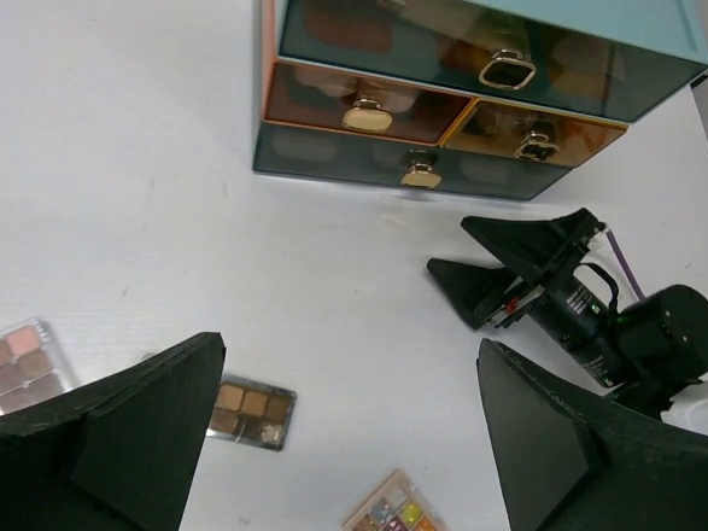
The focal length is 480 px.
Q: If I'm facing the camera, should I look to my right or left of the square multicolour palette at (397,529) to find the brown rectangular palette at (249,412)? Answer in JSON.
A: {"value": "right"}
Q: If columns are counted from the image's right edge, is the brown rectangular palette at (249,412)'s column number minus the square multicolour palette at (397,529)'s negative or positive? Answer in JSON.
A: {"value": "positive"}
